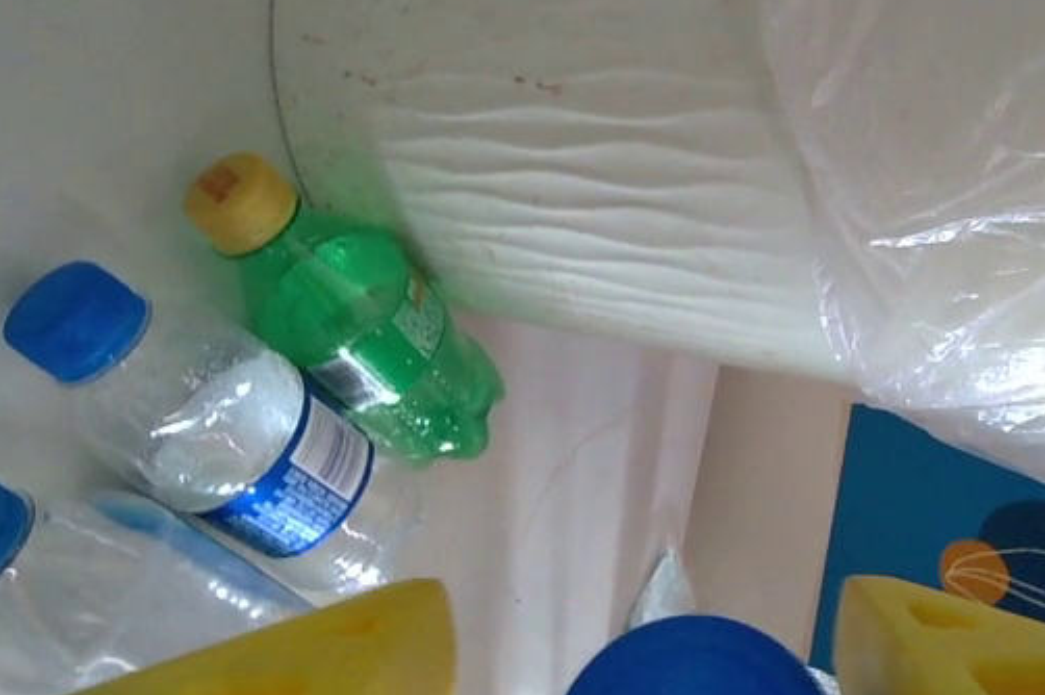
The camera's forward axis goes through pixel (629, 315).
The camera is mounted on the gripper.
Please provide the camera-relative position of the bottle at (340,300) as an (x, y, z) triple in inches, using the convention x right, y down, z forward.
(-3.9, -0.2, 11.0)
